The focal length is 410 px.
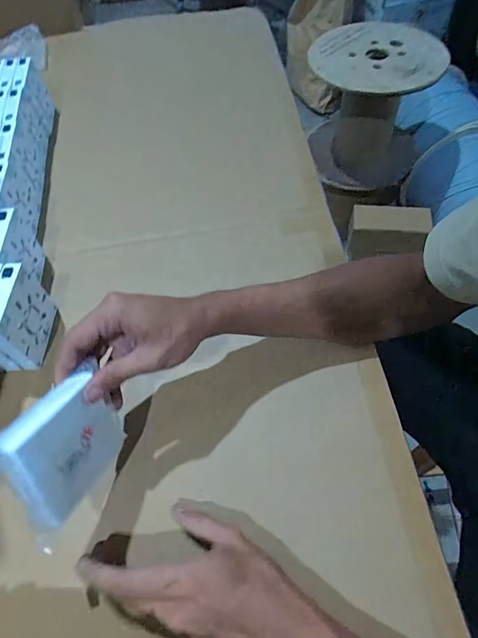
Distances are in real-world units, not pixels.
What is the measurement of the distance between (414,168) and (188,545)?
1.210m

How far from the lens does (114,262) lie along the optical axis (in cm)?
54.3

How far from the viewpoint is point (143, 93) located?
1043 mm

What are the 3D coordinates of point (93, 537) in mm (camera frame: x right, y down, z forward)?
(-131, 197, 367)

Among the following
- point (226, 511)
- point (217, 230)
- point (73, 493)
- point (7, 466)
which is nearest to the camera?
point (7, 466)

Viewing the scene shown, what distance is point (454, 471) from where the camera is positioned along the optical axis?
0.508 m

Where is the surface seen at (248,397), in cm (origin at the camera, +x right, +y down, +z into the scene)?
(1.0, 8.3, 42.9)

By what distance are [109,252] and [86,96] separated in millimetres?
670

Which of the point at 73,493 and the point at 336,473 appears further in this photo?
the point at 336,473

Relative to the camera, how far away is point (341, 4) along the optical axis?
64.32 inches

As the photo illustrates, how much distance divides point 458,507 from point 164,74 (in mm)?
1072

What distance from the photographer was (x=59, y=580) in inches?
13.92

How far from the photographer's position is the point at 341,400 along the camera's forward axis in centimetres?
41.9

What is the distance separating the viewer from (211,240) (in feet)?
1.793

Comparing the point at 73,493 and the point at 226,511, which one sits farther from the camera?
the point at 226,511

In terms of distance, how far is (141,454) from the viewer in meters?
0.407

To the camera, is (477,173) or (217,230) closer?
(217,230)

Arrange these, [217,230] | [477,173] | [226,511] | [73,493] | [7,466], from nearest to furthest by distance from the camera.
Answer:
1. [7,466]
2. [73,493]
3. [226,511]
4. [217,230]
5. [477,173]

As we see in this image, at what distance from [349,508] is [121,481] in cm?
21.5

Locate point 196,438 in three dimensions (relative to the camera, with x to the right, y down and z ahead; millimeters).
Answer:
(-42, 121, 411)

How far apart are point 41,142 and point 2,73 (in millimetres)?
116

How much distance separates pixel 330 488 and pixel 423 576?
9.5cm

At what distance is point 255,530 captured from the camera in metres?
0.359
